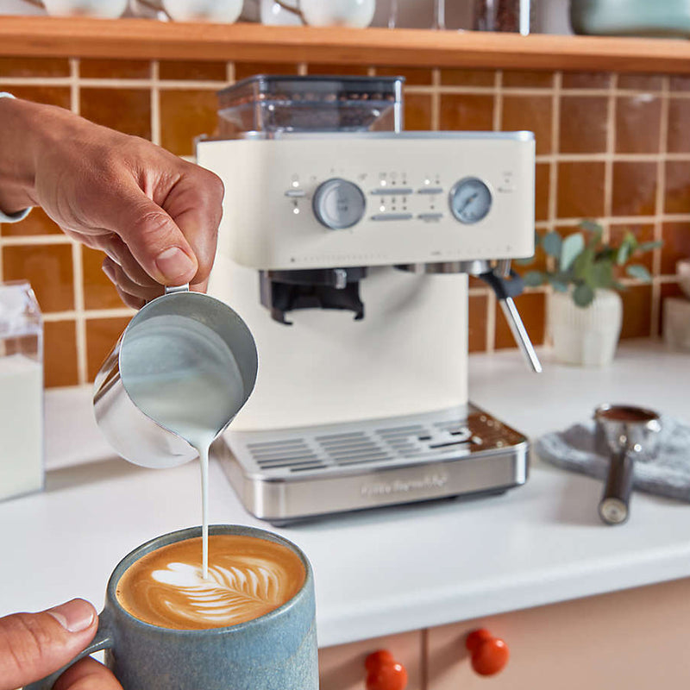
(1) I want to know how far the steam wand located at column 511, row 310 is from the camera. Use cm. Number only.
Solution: 123.2
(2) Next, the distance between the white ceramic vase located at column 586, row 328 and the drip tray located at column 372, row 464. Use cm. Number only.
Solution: 56.2
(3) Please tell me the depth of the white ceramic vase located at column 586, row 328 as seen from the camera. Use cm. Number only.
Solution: 164.6
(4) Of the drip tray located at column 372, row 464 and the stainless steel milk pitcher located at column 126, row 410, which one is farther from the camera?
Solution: drip tray
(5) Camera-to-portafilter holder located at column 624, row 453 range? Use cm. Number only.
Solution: 119.3
